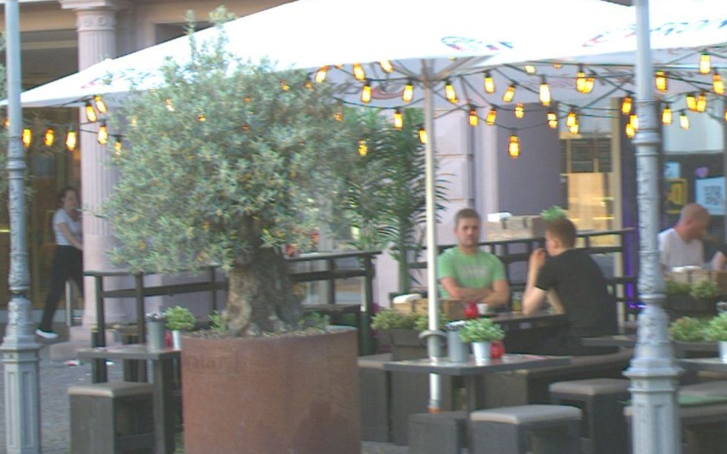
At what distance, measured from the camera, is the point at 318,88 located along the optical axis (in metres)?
13.3

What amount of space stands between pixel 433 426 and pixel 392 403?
387mm

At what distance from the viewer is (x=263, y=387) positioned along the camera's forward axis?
43.7 ft

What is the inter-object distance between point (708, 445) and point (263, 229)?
260 cm

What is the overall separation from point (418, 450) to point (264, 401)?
249cm

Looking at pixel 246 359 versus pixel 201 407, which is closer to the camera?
pixel 246 359

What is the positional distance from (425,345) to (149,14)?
28.2 feet

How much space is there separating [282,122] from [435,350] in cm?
310

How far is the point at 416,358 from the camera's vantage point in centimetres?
1598

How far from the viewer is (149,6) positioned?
23748 mm

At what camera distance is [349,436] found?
44.1ft

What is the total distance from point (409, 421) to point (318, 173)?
361 cm

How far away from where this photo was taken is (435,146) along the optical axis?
1843 centimetres

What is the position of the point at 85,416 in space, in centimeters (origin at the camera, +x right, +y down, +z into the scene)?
(-201, 136, 1840)

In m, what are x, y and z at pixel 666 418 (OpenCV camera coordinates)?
(1.40, 0.88, 11.71)

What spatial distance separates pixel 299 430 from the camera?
13.3 m

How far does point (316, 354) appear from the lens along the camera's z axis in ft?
43.8

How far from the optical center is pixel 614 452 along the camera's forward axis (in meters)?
14.0

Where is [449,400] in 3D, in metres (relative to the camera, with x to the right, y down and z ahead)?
(0.53, 1.07, 15.74)
